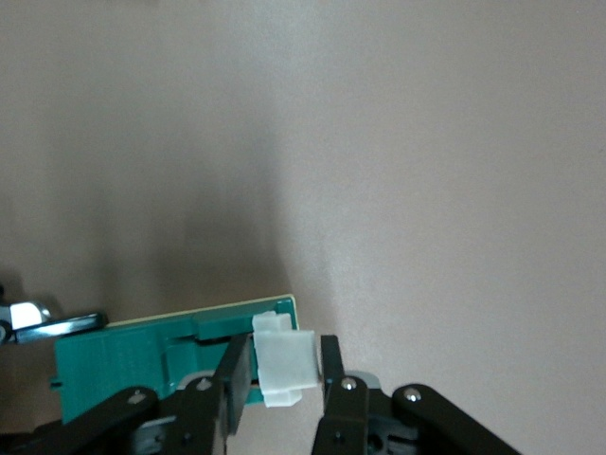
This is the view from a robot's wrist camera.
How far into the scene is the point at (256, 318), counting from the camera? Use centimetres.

It's 16.3 cm away.

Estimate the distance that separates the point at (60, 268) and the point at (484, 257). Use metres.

The distance is about 0.254 m.

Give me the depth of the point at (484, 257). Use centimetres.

About 23.1 cm.

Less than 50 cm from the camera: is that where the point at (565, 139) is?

Yes.

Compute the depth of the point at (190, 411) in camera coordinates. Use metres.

The camera is 0.101 m from the point at (190, 411).

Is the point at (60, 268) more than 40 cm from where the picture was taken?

No.

